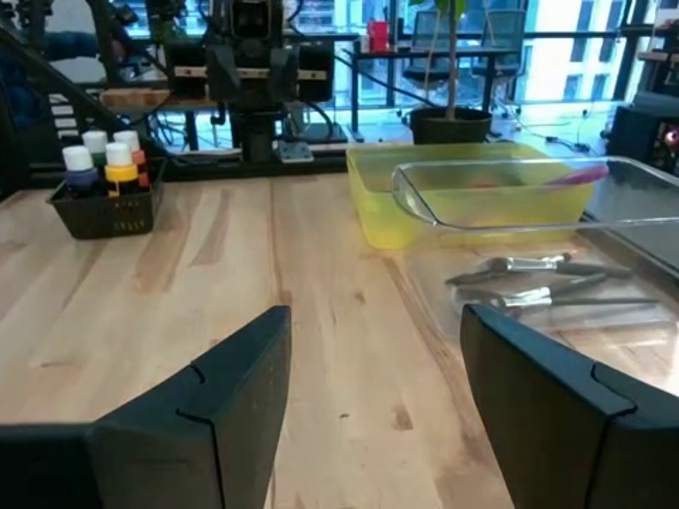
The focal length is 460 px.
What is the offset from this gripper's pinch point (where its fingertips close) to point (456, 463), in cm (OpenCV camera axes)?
(5.5, 10.1, 15.3)

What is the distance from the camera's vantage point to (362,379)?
32.3cm

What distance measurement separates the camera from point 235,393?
0.220 feet

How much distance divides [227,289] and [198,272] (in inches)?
1.86

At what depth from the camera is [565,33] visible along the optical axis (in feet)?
13.900

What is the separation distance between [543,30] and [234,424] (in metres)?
5.070

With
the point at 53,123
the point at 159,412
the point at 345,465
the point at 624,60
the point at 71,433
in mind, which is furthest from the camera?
the point at 624,60

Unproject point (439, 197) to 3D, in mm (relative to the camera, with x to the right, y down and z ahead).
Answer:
(102, -59, 469)

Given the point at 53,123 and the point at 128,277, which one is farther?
the point at 53,123

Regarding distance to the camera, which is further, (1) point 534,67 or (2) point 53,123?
(1) point 534,67

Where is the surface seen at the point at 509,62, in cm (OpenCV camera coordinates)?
(169.3, -190.3, 451.8)

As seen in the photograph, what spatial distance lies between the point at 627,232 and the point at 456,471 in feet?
0.665

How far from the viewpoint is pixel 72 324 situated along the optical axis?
383 millimetres

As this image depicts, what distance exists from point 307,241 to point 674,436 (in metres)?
0.476

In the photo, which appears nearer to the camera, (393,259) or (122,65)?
(393,259)

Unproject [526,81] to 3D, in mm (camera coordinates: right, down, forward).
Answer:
(1869, -1727, 4536)

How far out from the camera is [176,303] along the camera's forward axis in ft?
1.346

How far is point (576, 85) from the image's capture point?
14.503 feet

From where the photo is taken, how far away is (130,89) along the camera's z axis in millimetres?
1630

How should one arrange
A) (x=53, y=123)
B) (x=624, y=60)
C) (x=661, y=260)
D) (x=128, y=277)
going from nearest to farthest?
1. (x=661, y=260)
2. (x=128, y=277)
3. (x=53, y=123)
4. (x=624, y=60)

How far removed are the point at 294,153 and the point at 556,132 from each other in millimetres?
4398

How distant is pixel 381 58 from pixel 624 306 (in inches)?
158.48

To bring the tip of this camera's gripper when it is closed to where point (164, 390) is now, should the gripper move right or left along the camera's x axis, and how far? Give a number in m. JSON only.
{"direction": "left", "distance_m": 0.037}

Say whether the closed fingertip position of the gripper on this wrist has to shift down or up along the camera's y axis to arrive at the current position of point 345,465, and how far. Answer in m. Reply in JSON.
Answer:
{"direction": "down", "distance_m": 0.102}

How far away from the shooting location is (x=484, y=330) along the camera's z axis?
10.3cm

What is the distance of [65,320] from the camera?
0.387 meters

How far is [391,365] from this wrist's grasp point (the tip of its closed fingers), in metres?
0.237
